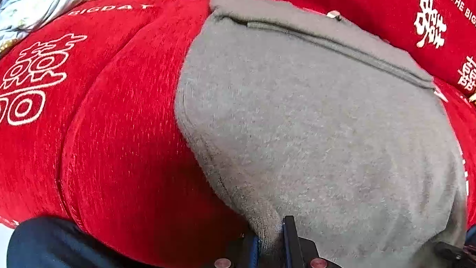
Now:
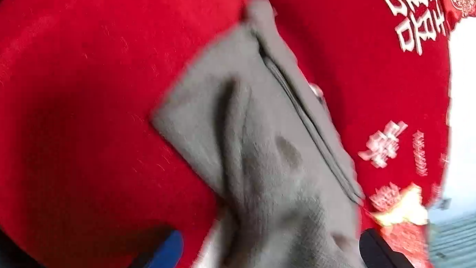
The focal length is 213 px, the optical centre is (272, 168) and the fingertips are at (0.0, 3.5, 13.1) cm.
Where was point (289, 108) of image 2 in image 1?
[291, 42]
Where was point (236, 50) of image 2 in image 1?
[213, 35]
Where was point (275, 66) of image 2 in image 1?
[257, 22]
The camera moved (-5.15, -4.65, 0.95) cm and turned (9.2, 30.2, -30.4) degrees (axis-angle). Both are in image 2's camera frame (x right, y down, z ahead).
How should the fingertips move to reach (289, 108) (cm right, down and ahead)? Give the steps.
Match in image 1: (291, 42)
Lens distortion: too large to triangulate
Estimated depth ≈ 24.2 cm
Right of the camera ≈ 2.0 cm
Down from the camera ≈ -7.0 cm
Offset = (right, down, depth) - fingertips = (2.0, -7.0, 24.2) - (0.0, 3.5, 13.1) = (2.0, -10.5, 11.1) cm
Between the fingers? no
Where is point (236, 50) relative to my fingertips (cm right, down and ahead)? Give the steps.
Match in image 1: (213, 35)
Lens distortion: too large to triangulate
Estimated depth ≈ 16.4 cm
Right of the camera ≈ -3.1 cm
Down from the camera ≈ -10.3 cm
Offset = (right, down, depth) - fingertips = (-3.1, -10.3, 16.4) - (0.0, 3.5, 13.1) = (-3.1, -13.8, 3.3) cm
Between the fingers? no
